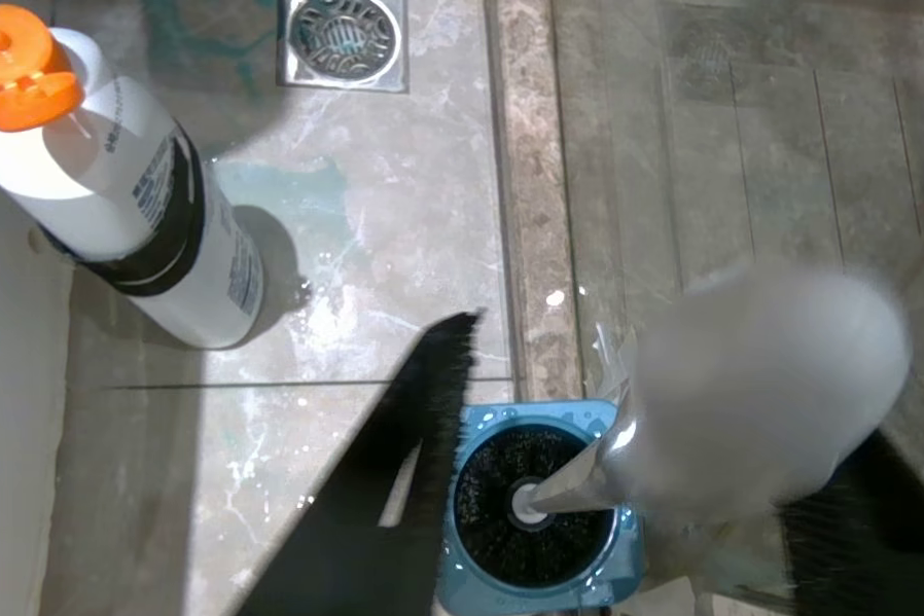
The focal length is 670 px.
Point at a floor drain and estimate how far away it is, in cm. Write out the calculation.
Position in the image: (343, 35)
Opposite edges: (278, 46), (406, 46)
Size in the image = 406 − 278 = 128 px
Physical size ≈ 10.1 cm
Depth = focal length × physical size ÷ size in the image = 670 × 10.1 ÷ 128 = 52.9 cm
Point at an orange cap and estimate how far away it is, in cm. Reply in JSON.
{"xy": [0, 56], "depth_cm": 22.0}
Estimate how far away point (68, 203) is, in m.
0.26
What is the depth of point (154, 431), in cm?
45.0
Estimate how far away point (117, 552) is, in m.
0.43
